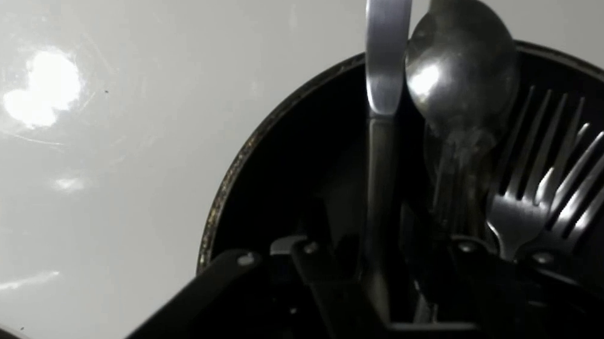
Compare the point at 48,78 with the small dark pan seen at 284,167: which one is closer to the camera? the small dark pan seen at 284,167
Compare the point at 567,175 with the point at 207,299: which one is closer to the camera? the point at 207,299
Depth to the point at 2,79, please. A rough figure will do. ~0.20 m
